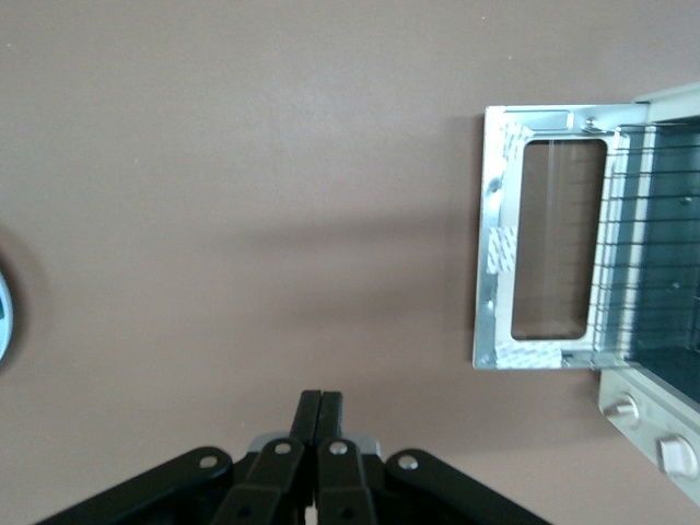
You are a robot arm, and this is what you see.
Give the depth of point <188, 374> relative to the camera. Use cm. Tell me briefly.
Estimated at 51.3 cm.
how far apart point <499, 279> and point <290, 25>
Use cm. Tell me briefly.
Straight line: 35.0 cm.
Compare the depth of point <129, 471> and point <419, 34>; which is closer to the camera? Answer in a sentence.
Point <419, 34> sits closer.
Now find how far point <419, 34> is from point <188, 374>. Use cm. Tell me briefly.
approx 47.0 cm
